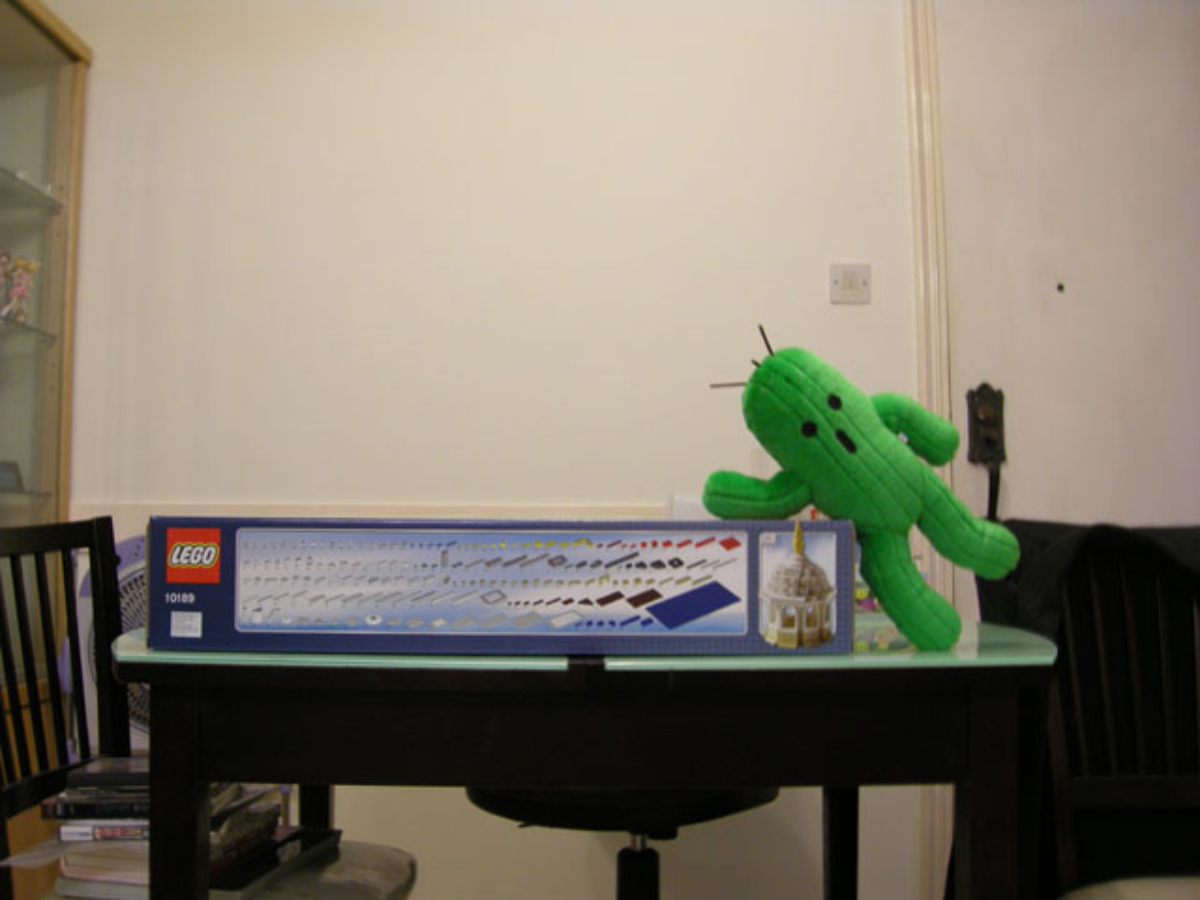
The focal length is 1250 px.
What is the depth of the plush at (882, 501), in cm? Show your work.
Edge pixels: (742, 390), (1015, 568)
Actual size ~ 28.1 cm
Apparent size = sqrt((1015 - 742)**2 + (568 - 390)**2) = 326 px
Depth = focal length * actual size / apparent size = 1250 * 28.1 / 326 = 107.7 cm
